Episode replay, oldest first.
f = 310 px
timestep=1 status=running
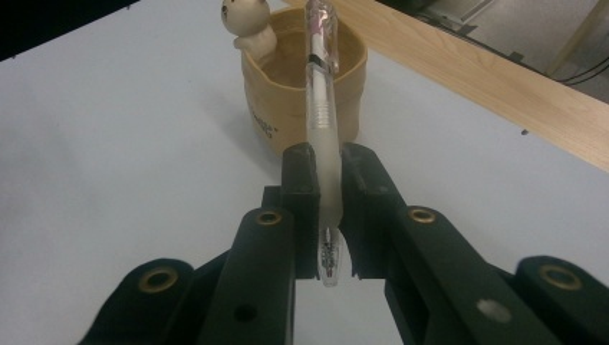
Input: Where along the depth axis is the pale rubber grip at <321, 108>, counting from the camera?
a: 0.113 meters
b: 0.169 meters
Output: a
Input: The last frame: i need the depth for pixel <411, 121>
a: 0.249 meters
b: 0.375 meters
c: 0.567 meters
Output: a
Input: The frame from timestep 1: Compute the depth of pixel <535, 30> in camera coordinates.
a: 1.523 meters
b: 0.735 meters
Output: a
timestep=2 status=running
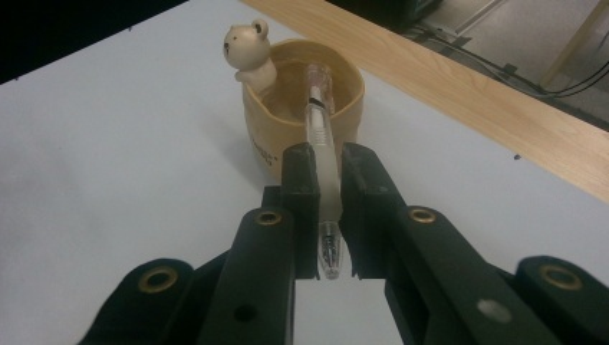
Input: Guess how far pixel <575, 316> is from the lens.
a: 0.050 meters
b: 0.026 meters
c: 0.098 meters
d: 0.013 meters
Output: a
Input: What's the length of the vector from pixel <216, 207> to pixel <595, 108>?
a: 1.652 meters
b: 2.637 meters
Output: a
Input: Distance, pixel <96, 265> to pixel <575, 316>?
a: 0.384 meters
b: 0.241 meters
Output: b
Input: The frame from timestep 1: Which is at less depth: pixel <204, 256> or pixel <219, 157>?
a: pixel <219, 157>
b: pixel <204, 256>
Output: b
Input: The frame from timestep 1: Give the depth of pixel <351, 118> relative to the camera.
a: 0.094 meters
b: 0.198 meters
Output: b
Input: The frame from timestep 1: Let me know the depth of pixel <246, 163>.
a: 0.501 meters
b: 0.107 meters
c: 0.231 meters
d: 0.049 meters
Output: c
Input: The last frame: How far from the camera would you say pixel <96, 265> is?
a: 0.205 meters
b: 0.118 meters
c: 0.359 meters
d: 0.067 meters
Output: a
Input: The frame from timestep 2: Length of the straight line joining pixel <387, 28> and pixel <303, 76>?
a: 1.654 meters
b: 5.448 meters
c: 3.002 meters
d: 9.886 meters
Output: a
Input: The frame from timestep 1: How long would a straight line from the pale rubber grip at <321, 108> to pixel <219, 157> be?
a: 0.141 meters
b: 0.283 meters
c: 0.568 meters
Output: a
